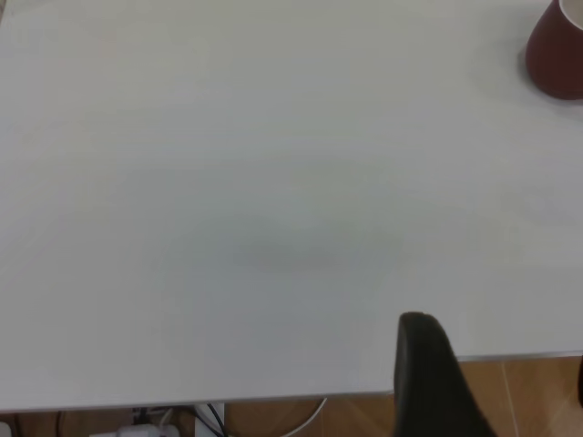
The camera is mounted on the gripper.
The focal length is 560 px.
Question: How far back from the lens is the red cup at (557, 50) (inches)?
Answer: About 19.4 inches from the camera.

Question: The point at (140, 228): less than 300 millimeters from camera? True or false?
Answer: False.

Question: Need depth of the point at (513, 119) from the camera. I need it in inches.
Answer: I'd estimate 21.2 inches.

